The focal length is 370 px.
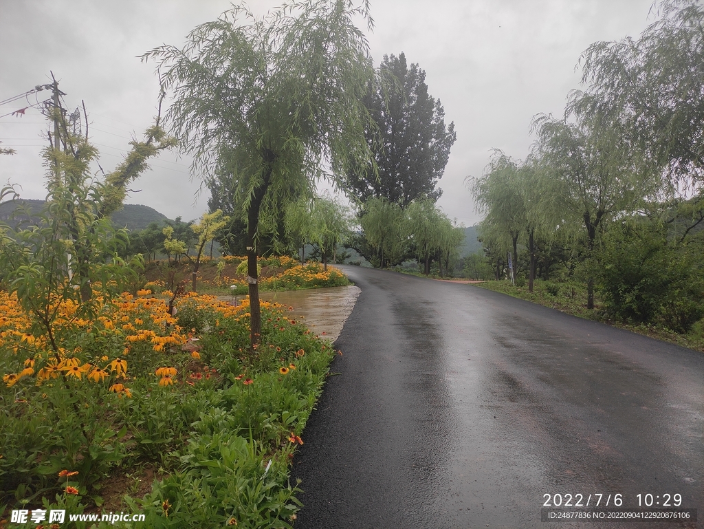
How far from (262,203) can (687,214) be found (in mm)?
17827

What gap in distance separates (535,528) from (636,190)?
968 centimetres

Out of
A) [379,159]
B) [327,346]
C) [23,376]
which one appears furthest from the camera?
[379,159]

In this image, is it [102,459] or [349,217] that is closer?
[102,459]

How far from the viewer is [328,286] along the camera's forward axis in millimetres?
17984

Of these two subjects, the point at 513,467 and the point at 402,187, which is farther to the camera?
the point at 402,187

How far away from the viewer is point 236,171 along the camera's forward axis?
15.5ft

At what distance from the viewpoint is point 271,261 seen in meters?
21.6

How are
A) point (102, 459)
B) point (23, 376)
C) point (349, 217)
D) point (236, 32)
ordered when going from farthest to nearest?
point (349, 217)
point (236, 32)
point (23, 376)
point (102, 459)

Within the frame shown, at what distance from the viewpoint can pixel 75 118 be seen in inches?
401

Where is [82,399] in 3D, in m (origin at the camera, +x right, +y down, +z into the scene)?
(-2.13, 1.06, 2.93)

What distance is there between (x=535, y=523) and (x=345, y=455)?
1.39m

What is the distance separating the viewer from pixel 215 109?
451 cm

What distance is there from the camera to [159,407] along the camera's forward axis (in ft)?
9.98

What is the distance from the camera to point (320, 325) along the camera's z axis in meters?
8.31

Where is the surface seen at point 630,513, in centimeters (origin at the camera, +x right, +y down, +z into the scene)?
(178, 159, 237)

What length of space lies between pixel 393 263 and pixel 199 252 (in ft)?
88.2

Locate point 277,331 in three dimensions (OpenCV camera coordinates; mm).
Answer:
(-1199, 1083, 5977)

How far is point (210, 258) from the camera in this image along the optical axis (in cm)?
2769

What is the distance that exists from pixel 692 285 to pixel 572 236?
4.92 m

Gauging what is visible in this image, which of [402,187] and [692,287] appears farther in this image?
[402,187]

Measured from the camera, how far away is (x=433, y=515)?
236 centimetres

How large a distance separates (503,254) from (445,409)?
33979 mm
